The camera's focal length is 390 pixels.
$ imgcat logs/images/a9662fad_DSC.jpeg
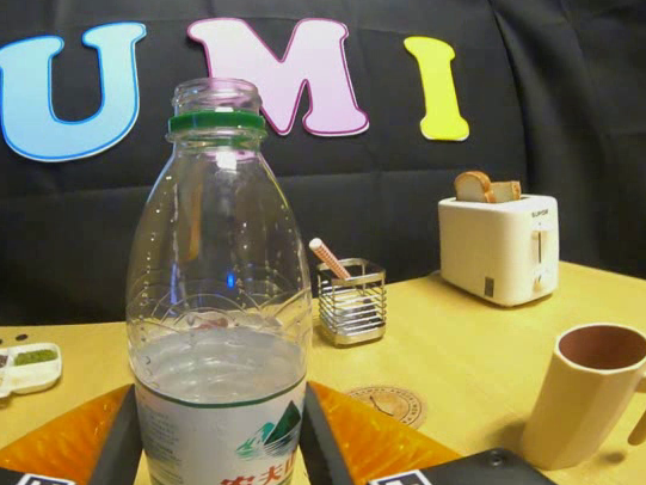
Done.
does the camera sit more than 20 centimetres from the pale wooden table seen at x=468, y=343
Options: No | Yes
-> Yes
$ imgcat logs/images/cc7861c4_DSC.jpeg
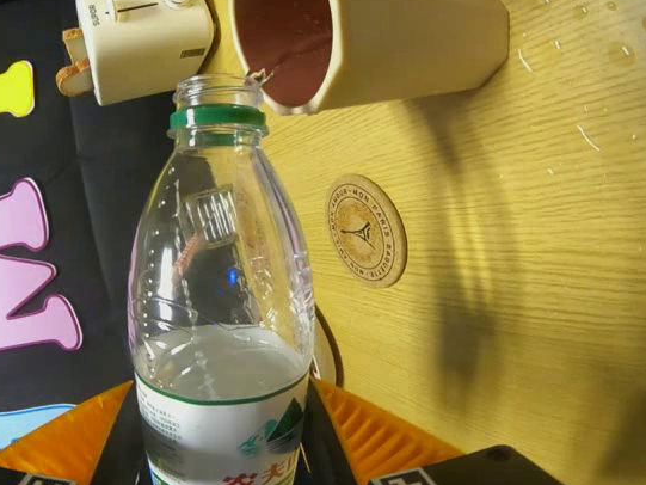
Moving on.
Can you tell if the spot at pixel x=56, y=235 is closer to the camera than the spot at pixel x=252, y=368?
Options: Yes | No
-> No
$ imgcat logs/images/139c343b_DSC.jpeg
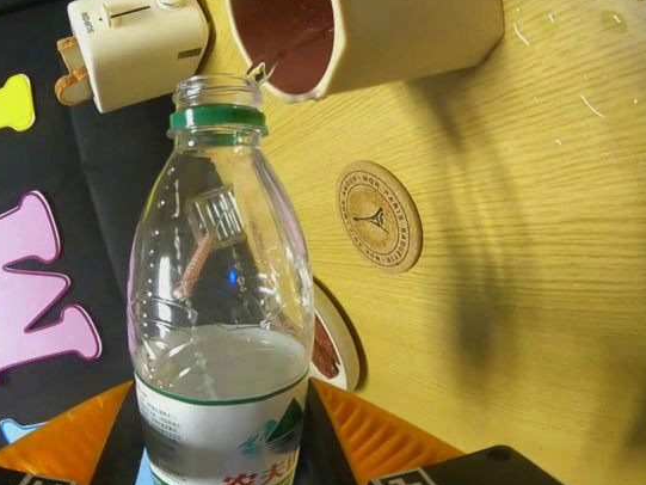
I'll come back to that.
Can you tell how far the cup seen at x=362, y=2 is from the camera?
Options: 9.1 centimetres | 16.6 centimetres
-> 9.1 centimetres
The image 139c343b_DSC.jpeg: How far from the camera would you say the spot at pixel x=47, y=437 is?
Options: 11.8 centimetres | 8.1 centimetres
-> 8.1 centimetres
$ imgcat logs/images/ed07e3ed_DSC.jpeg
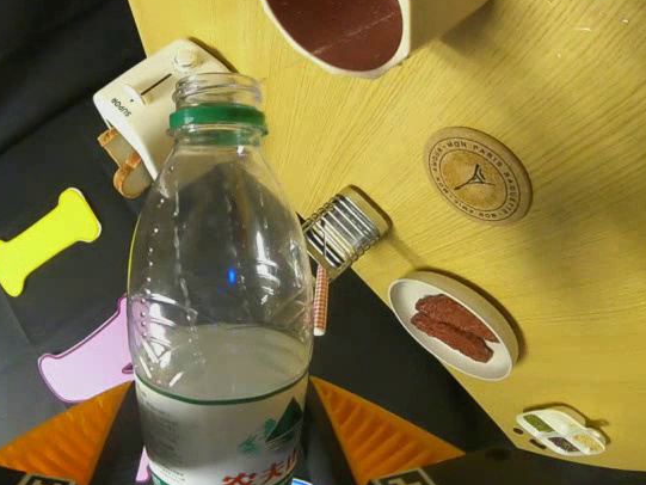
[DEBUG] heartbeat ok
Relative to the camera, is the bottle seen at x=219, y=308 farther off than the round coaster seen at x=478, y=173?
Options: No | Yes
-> No
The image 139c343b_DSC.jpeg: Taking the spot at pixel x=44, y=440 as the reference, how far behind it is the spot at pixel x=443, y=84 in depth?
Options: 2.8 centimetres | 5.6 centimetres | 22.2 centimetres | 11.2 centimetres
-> 11.2 centimetres
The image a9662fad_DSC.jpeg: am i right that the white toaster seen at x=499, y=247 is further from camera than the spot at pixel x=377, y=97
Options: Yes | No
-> No
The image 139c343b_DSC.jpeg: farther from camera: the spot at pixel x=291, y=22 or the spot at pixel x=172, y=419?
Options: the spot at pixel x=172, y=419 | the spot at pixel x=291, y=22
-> the spot at pixel x=291, y=22
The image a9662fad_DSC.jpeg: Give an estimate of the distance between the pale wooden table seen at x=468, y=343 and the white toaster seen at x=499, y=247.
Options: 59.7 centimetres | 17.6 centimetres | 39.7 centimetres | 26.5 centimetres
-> 17.6 centimetres
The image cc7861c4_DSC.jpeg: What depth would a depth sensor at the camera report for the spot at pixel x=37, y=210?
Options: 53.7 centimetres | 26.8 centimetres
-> 53.7 centimetres
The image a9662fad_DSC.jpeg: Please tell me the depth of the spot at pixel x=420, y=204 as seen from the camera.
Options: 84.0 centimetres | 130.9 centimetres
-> 84.0 centimetres
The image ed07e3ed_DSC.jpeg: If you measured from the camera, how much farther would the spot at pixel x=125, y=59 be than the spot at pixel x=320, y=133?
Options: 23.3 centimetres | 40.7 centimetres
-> 40.7 centimetres
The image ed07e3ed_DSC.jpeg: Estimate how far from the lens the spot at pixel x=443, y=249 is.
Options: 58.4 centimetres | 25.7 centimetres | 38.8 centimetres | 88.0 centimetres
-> 38.8 centimetres
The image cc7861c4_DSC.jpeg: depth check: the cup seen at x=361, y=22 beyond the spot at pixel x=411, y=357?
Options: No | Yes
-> No
